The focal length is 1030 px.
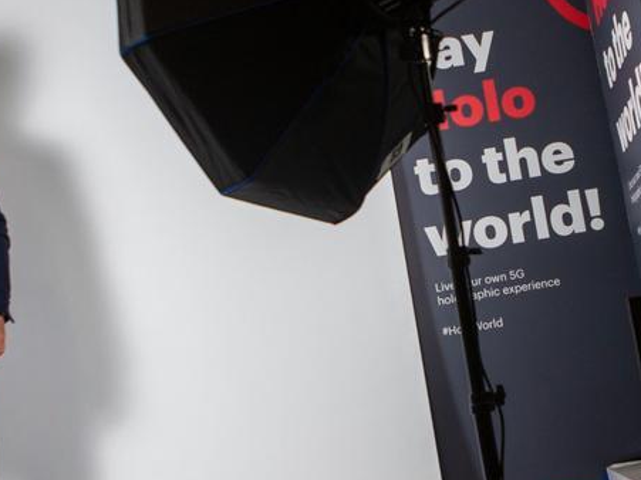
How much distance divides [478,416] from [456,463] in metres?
1.52

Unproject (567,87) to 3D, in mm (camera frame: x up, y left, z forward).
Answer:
(495, -803, 3278)

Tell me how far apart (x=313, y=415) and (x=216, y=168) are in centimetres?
149

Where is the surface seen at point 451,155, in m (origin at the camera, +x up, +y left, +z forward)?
(0.27, -0.42, 3.29)

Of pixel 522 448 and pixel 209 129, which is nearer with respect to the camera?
pixel 209 129

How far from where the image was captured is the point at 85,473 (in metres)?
3.15

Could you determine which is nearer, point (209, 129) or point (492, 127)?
point (209, 129)

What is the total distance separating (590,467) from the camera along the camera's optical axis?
10.3ft

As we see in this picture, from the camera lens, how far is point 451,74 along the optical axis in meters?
3.30

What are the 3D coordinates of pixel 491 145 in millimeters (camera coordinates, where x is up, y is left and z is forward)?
(304, -550, 3280)

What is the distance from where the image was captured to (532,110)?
329 cm

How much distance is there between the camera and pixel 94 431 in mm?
3161

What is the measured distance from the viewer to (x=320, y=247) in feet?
10.4

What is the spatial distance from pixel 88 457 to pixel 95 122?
39.7 inches

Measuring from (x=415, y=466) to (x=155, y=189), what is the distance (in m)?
1.15

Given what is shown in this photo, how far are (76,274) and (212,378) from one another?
1.71 feet

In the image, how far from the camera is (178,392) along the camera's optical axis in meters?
3.16

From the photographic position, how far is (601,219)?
3220mm

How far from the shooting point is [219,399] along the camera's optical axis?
10.3ft

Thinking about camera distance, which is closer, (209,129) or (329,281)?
(209,129)

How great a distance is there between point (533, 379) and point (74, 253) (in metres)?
1.46
